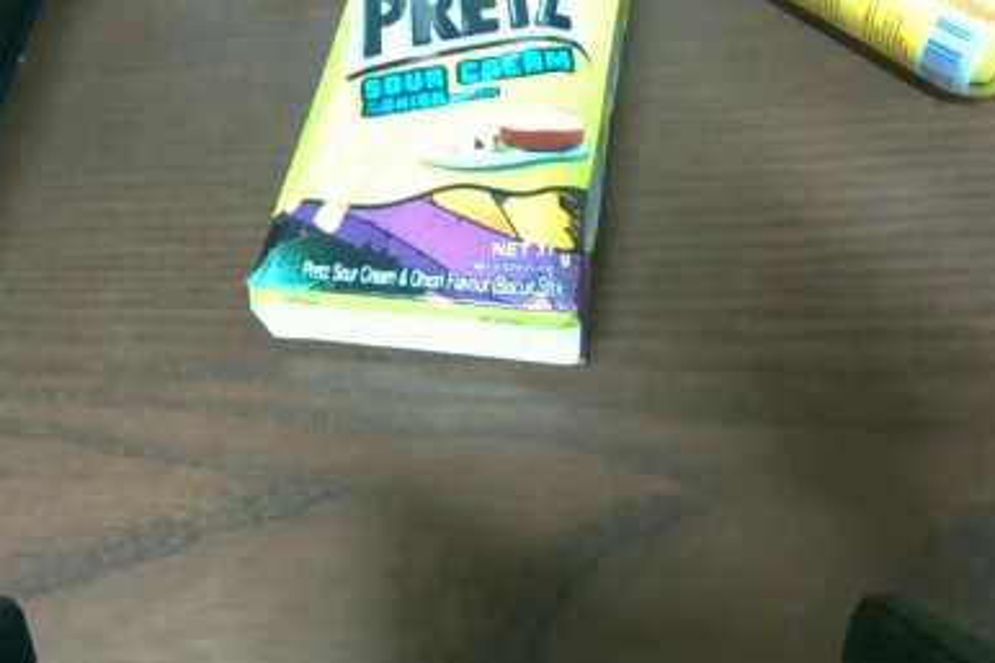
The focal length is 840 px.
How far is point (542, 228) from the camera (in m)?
0.184
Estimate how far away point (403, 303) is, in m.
0.185
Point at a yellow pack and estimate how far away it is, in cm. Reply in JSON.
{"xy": [436, 217], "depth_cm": 18.9}
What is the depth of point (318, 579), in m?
0.184
